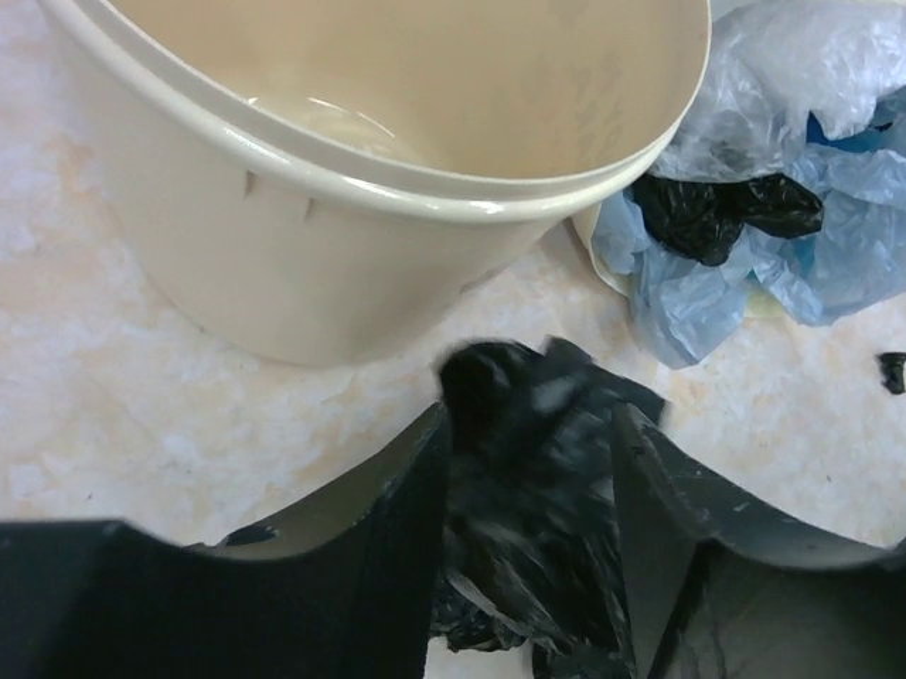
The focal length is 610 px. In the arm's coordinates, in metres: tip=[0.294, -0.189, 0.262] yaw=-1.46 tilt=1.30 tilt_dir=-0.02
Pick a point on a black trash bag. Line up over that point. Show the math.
Black trash bag: pixel (698, 212)
Spot straight below the gripper: (353, 522)
Offset right in the image: about 0.181 m
Offset up in the image: about 0.195 m
Image right, in the arm's axes = (cos(yaw), sin(yaw)) = (cos(-1.46), sin(-1.46)) = (0.111, -0.994)
Image up, in the arm's axes = (-sin(yaw), cos(yaw)) = (0.994, 0.111)
Move = offset right * image right + offset up * image up = 0.181 * (0.111, -0.994) + 0.195 * (0.994, 0.111) = (0.214, -0.158) m
Target = tip + move = (0.294, -0.189) + (0.214, -0.158) = (0.508, -0.347) m
Distance to move = sqrt(0.214^2 + (-0.158)^2) = 0.266 m
Lined up before moving (within 0.02 m)? 0.266 >= 0.02, so no
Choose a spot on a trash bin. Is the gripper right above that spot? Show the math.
Trash bin: pixel (385, 98)
Spot straight below the gripper: (353, 522)
Offset right in the image: about -0.017 m (measured parallel to the ground, though from here the point appears right of the landing spot)
Offset up in the image: about 0.280 m
Image right, in the arm's axes = (cos(yaw), sin(yaw)) = (cos(-1.46), sin(-1.46)) = (0.111, -0.994)
Image up, in the arm's axes = (-sin(yaw), cos(yaw)) = (0.994, 0.111)
Move = offset right * image right + offset up * image up = -0.017 * (0.111, -0.994) + 0.280 * (0.994, 0.111) = (0.276, 0.048) m
Target = tip + move = (0.294, -0.189) + (0.276, 0.048) = (0.570, -0.141) m
Distance to move = sqrt(0.276^2 + 0.048^2) = 0.280 m
Lined up (within 0.02 m)? 0.280 >= 0.02, so no
